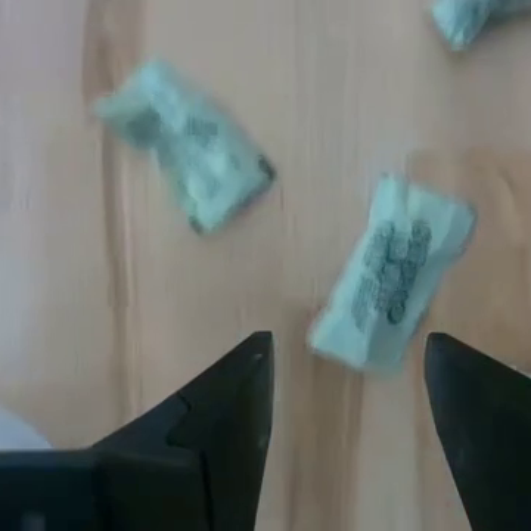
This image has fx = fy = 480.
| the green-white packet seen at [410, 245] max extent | 6.2 centimeters. |
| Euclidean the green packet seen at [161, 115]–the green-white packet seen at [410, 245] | 9.3 centimeters. |
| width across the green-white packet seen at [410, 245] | 2.9 centimeters. |
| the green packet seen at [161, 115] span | 6.1 centimeters. |
